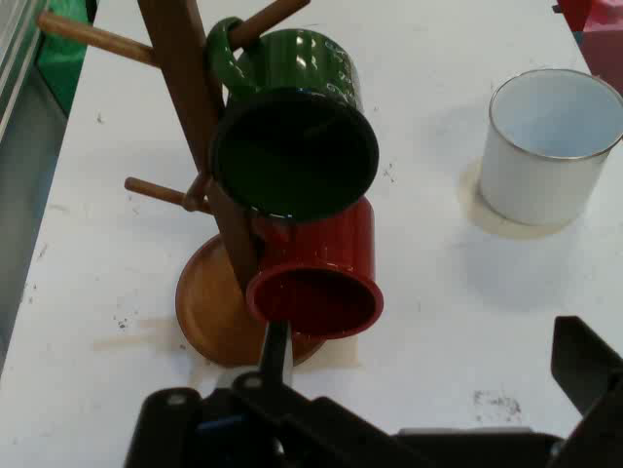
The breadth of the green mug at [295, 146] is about 7.0 centimetres.
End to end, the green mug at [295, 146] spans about 10.7 centimetres.
